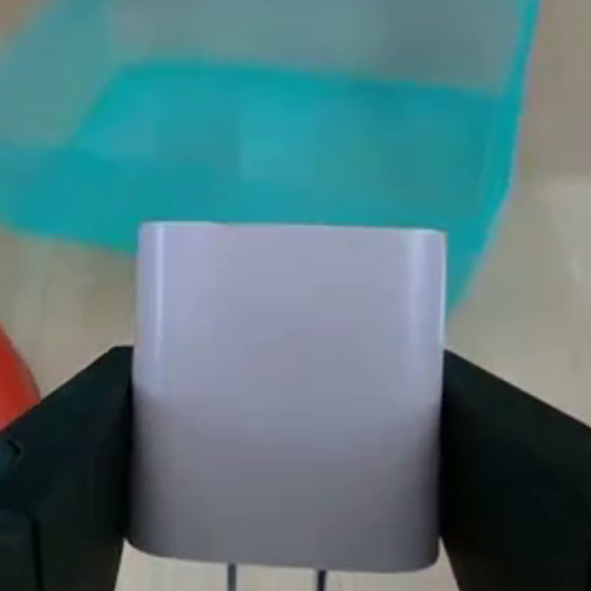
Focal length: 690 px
> Which is nearest the camera out of the teal bin and the small white charger block?
The small white charger block
> What's the actual width across the small white charger block?
About 38 millimeters
